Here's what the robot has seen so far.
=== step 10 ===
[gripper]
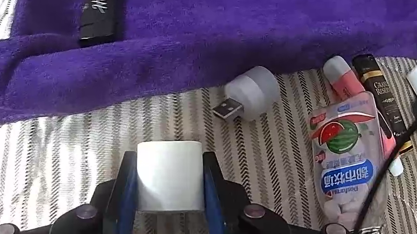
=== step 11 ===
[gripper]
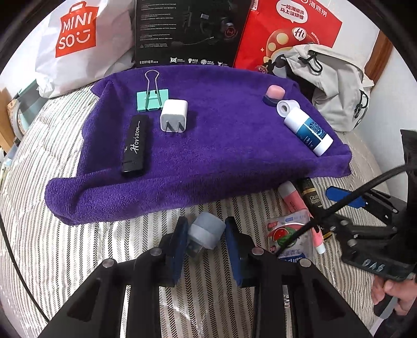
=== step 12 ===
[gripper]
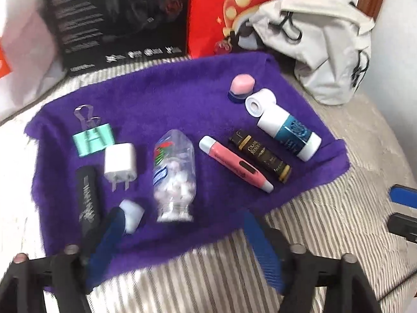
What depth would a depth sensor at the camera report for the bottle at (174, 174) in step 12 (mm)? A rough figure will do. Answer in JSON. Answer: {"estimate_mm": 166}
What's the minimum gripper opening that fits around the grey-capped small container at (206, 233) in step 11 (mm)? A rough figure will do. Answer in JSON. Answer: {"estimate_mm": 23}
